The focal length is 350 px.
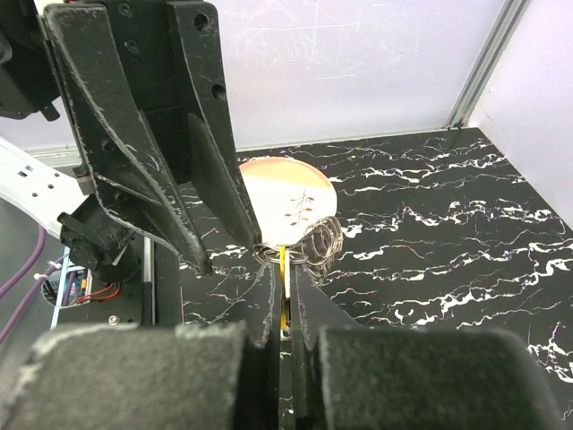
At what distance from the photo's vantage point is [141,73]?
16.2cm

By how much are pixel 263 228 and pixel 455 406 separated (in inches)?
22.18

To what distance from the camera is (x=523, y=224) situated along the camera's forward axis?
25.42 inches

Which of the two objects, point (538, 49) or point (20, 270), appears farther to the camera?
point (538, 49)

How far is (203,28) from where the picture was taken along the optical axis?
0.167 m

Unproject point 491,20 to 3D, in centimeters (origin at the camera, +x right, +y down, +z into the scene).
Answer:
(40.0, -39.5, 69.0)

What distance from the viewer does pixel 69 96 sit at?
0.151m

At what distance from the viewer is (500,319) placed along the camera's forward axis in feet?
1.710

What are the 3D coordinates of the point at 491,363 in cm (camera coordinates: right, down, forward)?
(1.9, 1.3, 3.2)

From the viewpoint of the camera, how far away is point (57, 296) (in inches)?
19.58

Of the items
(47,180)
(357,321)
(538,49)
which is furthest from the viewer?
(538,49)

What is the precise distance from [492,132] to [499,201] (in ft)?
0.682

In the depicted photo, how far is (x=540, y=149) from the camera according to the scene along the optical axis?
2.265 feet

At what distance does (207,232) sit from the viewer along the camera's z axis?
58.6cm

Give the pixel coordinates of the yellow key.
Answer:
(283, 265)

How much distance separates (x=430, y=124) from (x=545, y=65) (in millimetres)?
263

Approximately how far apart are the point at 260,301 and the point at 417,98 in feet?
2.703

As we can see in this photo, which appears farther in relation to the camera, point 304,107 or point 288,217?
point 304,107
